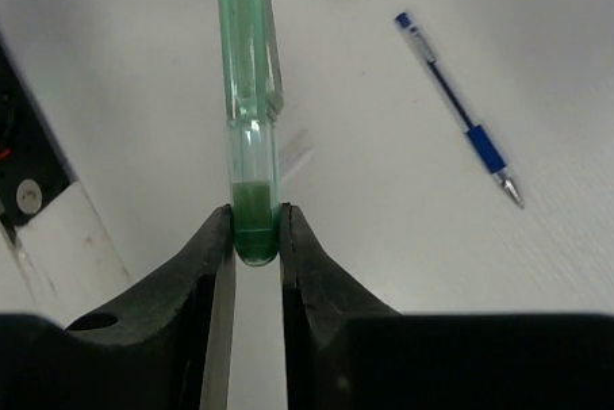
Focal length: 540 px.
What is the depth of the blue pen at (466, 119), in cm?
32.4
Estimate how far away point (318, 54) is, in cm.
36.2
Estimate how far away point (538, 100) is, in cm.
30.6
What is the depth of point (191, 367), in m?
0.068
